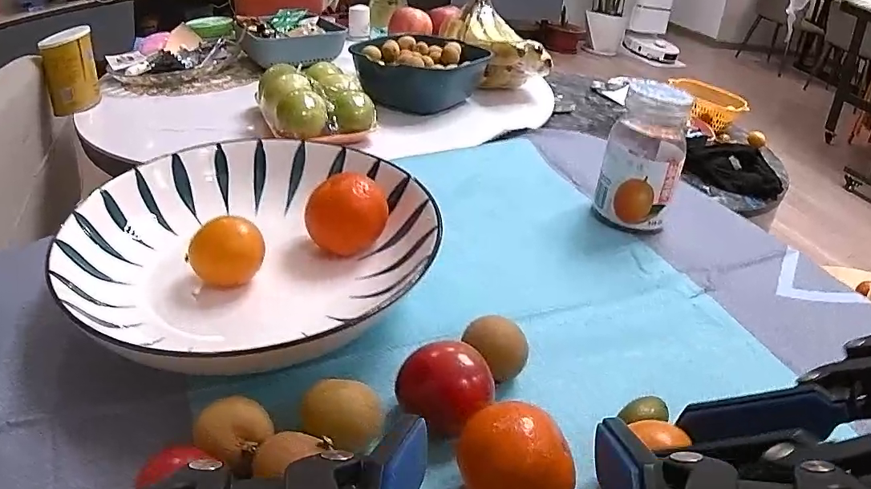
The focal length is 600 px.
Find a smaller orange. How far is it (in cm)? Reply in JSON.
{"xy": [345, 214], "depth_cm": 26.2}
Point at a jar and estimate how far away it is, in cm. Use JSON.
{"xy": [643, 159], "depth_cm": 33.3}
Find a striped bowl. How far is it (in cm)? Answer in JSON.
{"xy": [122, 279], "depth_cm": 23.6}
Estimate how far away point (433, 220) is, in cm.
26.4
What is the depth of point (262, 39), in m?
0.83
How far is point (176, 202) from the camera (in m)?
0.28
